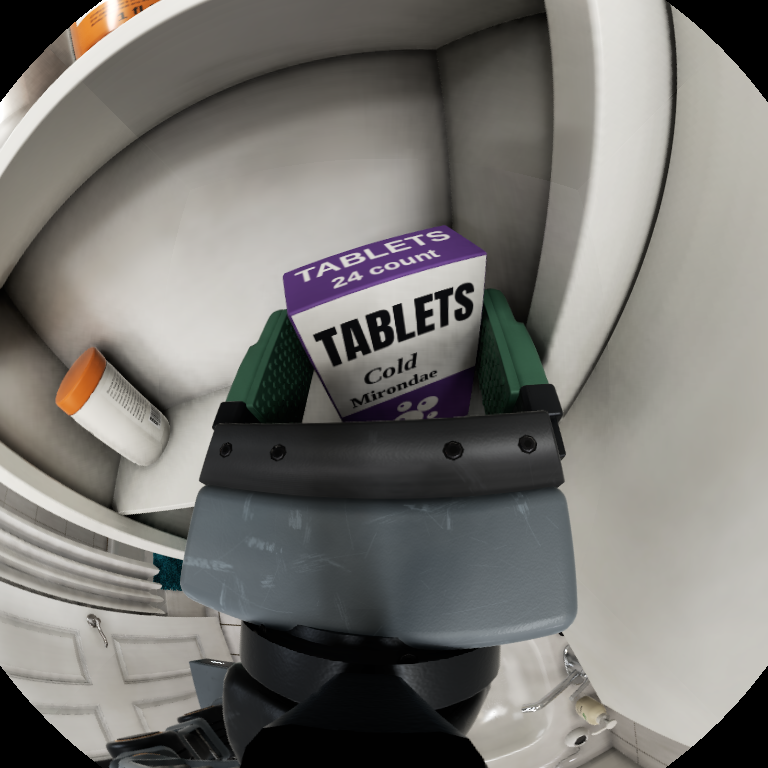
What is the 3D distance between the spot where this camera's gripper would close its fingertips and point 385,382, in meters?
0.030

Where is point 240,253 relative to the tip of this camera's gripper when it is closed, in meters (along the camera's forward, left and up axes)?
(0.005, 0.081, 0.047)

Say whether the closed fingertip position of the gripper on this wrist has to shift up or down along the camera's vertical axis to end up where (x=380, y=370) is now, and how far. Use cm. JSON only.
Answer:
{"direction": "down", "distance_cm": 2.0}

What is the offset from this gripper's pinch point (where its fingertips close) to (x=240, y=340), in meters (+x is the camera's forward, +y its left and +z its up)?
(0.049, 0.099, 0.005)

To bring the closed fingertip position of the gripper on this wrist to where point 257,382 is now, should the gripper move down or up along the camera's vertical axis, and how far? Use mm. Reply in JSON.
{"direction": "down", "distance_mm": 25}

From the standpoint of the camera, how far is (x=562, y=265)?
0.208 ft

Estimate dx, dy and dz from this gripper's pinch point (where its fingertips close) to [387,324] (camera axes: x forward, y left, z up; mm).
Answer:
(-39, 0, -6)

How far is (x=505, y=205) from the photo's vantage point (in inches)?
3.70

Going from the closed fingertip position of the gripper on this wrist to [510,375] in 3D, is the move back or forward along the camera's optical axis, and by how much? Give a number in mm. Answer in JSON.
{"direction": "back", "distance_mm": 49}

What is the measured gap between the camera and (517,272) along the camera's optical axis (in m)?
0.107

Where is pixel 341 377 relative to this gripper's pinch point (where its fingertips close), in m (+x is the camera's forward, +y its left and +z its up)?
(-0.028, 0.016, -0.023)

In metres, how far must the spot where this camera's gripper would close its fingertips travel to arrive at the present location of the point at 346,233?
0.064

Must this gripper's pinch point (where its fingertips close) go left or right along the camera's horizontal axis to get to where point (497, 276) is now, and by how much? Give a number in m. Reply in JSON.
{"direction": "right", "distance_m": 0.054}

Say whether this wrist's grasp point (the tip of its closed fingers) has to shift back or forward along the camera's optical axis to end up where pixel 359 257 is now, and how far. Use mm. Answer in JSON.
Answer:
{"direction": "back", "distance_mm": 40}

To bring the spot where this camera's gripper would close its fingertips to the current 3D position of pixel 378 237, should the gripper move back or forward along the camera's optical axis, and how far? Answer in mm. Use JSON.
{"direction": "forward", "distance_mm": 20}

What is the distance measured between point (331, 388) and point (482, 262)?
2.69 inches

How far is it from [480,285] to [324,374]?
0.203ft

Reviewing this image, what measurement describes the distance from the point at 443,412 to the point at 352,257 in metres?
0.090

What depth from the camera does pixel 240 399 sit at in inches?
3.55

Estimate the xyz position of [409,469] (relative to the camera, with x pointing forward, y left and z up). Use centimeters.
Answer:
(6.1, -0.6, -1.9)
